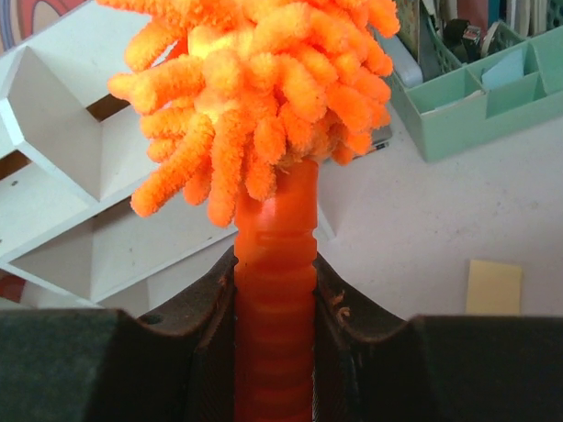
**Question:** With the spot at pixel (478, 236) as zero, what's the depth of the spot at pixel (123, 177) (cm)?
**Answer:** Estimated -8.6 centimeters.

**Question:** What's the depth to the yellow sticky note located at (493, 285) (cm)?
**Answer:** Around 40.7 centimeters.

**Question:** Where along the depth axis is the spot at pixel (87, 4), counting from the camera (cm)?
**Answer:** About 34.5 centimeters.

